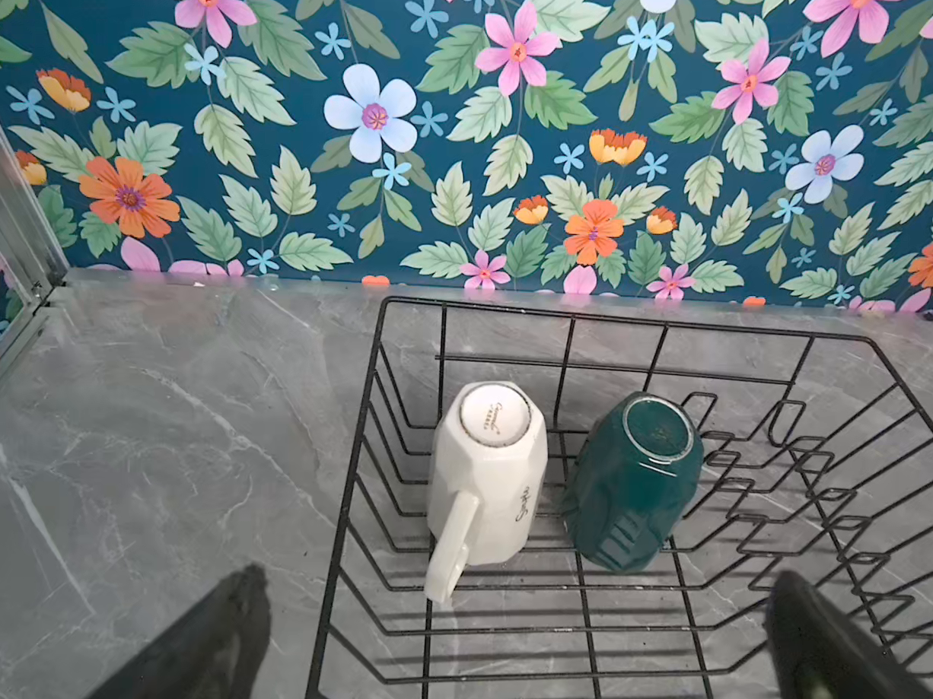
Moving the green mug located at x=635, y=474 over to the white mug located at x=488, y=471 requires a horizontal shift in the frame to the left.
Looking at the gripper, you'd find the dish rack located at x=574, y=661 off to the right in this shot.
The vertical direction in the picture that takes the dish rack located at x=574, y=661 to the green mug located at x=635, y=474 is up.
